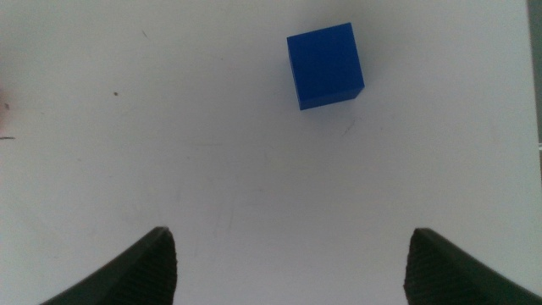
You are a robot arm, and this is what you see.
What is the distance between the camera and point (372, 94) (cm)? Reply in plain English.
I'd estimate 32.8 cm.
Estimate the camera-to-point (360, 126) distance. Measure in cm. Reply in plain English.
32.7 cm.
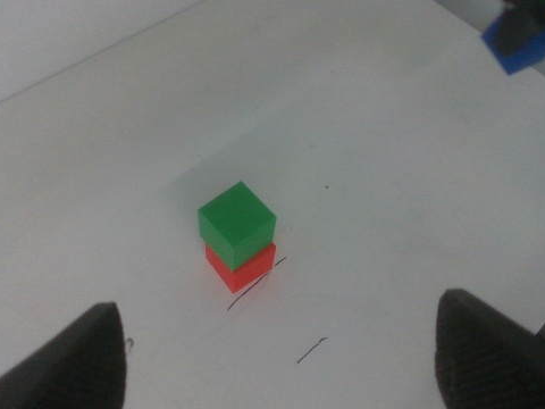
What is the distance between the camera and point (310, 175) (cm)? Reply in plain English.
I'd estimate 60.3 cm.
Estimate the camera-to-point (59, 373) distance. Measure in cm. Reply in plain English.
8.7 cm.
